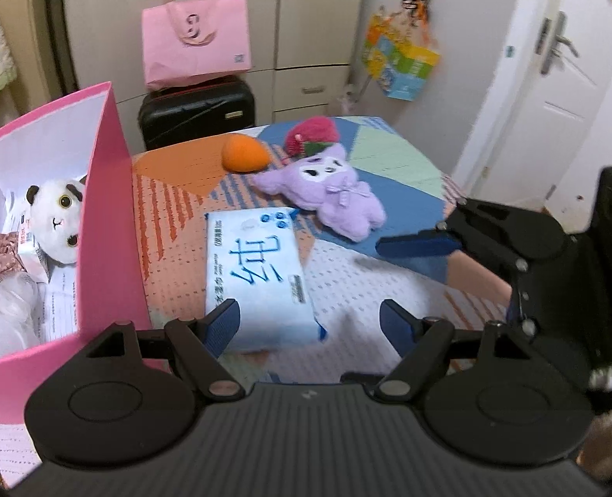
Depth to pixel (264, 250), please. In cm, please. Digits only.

22.3

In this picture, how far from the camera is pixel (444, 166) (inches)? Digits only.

32.2

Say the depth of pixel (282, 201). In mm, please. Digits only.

287

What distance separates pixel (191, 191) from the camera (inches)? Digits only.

11.2

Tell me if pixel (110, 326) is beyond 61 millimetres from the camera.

Yes

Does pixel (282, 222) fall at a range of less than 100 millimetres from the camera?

No

